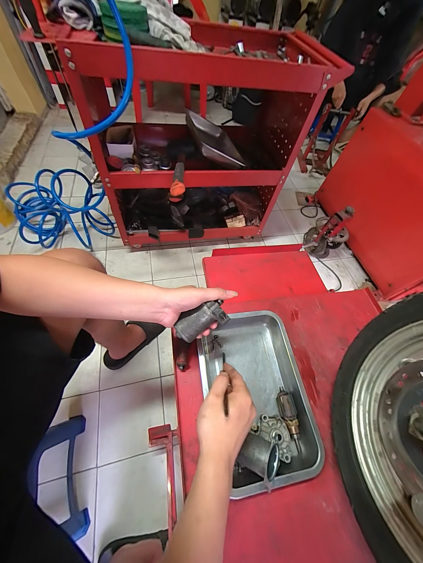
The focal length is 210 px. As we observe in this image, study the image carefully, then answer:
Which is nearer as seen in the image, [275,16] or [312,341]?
[312,341]

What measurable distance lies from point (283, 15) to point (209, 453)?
9.055 feet

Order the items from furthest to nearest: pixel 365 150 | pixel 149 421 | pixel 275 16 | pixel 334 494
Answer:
pixel 275 16, pixel 365 150, pixel 149 421, pixel 334 494

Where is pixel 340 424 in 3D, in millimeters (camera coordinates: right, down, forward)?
(251, 276, 420)

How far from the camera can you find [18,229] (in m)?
0.986

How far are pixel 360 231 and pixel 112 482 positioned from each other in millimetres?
1449

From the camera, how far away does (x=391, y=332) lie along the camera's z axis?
392mm

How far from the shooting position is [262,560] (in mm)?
359

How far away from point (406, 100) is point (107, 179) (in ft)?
4.070

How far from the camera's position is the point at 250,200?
1023mm

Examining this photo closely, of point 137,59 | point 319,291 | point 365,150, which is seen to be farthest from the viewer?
point 365,150

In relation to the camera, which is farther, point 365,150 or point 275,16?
point 275,16

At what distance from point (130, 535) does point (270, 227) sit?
1.259 metres

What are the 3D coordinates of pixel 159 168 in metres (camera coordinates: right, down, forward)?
(-0.185, -0.403, 0.739)

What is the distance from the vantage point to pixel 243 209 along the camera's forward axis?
1002 millimetres

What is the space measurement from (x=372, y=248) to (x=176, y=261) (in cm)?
102.4

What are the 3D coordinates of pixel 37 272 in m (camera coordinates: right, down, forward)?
(-0.245, -0.014, 0.302)

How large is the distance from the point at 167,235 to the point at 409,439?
92.0 cm

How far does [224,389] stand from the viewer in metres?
0.327

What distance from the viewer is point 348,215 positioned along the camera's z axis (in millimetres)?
900

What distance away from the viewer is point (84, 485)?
606 mm

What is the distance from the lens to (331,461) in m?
0.430

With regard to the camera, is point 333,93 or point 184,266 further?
point 333,93
